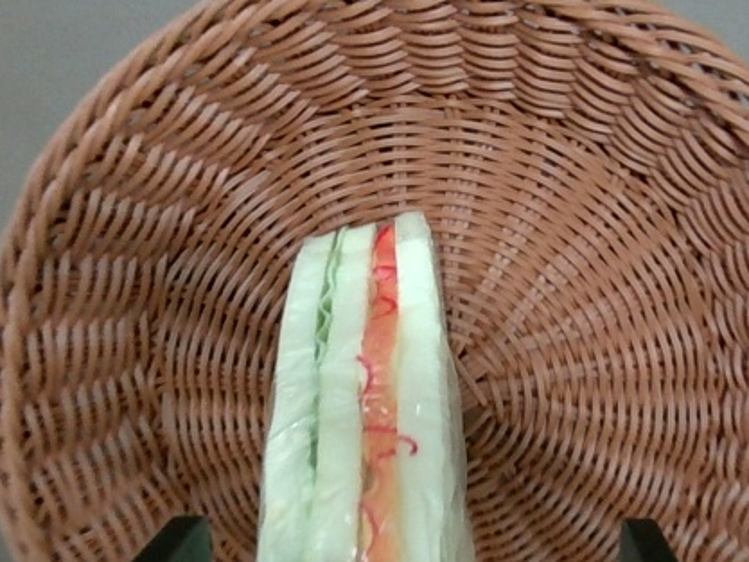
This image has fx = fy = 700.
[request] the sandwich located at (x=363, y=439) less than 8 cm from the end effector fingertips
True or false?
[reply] True.
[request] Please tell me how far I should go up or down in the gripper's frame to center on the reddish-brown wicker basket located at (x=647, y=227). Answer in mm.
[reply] You'd move 65 mm up.
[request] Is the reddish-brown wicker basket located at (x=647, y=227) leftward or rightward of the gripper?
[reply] Hmm, right.
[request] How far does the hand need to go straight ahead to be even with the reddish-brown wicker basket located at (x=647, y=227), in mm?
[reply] Roughly 104 mm ahead of the tips.
